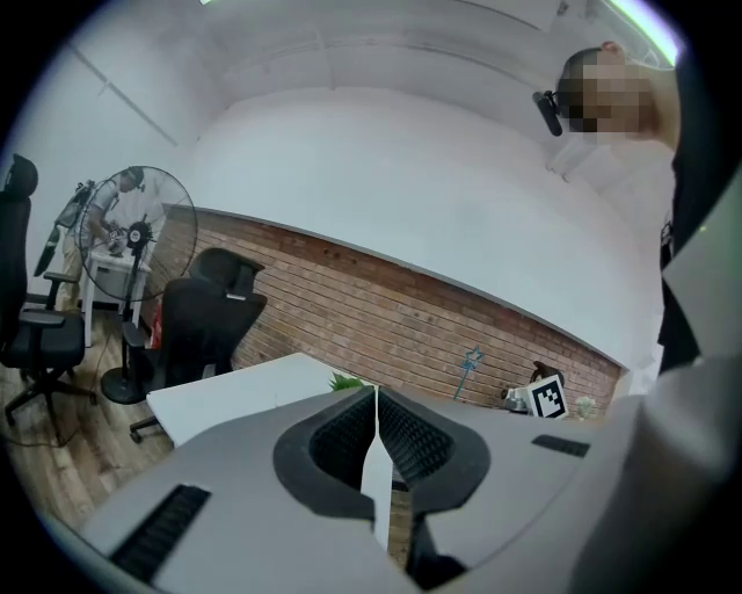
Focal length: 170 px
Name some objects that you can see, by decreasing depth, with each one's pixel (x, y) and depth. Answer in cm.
- black office chair: [234, 273]; 59.5 cm
- green plant: [340, 383]; 50.4 cm

